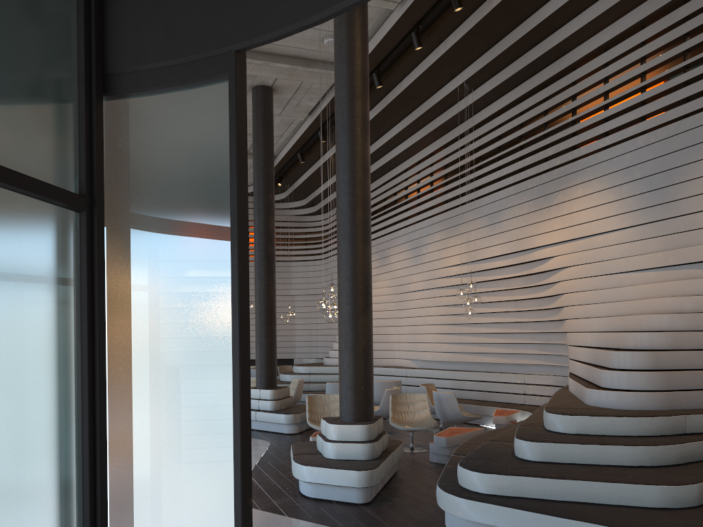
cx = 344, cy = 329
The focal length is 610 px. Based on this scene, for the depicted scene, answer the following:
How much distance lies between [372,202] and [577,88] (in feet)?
24.1

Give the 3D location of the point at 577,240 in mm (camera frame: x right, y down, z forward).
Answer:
(3142, -1192, 8155)

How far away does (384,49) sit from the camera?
9.18 m

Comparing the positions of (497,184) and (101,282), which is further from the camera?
(497,184)

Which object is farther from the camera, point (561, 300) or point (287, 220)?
point (287, 220)

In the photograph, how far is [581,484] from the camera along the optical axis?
4423 millimetres

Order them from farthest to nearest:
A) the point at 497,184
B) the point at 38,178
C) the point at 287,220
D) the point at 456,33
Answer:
1. the point at 287,220
2. the point at 497,184
3. the point at 456,33
4. the point at 38,178

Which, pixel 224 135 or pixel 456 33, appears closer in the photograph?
pixel 224 135

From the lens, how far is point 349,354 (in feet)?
20.9

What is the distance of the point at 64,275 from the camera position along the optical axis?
5.59ft

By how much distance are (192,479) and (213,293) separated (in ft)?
1.83

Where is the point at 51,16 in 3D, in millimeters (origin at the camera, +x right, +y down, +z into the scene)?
(-807, -859, 1664)

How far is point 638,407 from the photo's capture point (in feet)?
18.0

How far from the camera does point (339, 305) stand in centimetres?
648

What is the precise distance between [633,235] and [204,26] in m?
6.73

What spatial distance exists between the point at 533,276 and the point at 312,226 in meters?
10.8

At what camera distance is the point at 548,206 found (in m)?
8.71

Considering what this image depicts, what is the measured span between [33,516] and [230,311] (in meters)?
0.74

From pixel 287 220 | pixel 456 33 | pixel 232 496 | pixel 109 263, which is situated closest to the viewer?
pixel 232 496

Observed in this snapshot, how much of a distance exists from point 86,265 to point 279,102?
10415mm

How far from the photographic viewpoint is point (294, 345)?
18.9 meters

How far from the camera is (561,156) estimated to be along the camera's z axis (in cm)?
840

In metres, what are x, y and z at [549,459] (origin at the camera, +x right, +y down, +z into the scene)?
(1.68, 1.07, 4.96)
